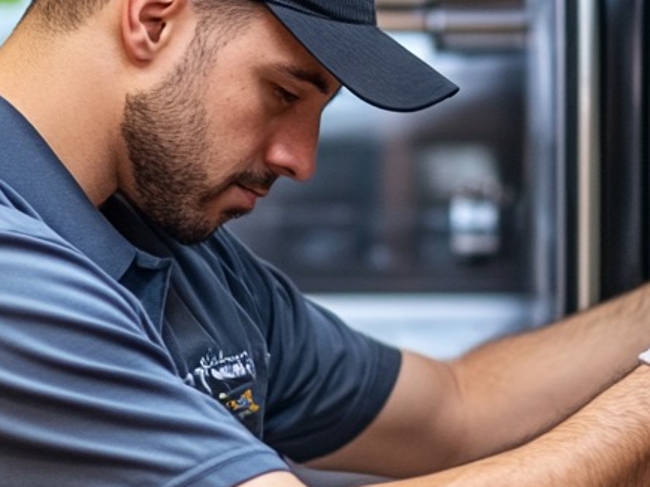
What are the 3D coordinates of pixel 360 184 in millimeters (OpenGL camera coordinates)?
(83, 132, -4200)

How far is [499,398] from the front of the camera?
2.48 metres

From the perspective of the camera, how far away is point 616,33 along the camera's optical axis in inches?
101

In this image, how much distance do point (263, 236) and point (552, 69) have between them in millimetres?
1419

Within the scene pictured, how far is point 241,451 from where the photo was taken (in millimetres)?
1619

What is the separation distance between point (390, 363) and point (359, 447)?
0.13 m

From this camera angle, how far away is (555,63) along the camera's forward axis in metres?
2.76

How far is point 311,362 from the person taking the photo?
8.08 ft

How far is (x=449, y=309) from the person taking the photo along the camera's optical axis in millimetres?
3965

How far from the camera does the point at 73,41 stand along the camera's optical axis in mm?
1998

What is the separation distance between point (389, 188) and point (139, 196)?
7.21 feet

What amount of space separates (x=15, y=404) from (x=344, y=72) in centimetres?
50

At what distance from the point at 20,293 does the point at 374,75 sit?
466 mm

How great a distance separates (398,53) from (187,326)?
0.40 meters

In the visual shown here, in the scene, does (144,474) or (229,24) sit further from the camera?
(229,24)

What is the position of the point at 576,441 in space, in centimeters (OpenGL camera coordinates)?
(23, -18, -169)

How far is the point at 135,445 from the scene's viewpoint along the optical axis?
5.26 ft

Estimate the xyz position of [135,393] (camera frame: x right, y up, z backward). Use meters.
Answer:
(-0.16, -0.13, -1.62)

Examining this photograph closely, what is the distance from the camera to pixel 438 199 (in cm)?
419
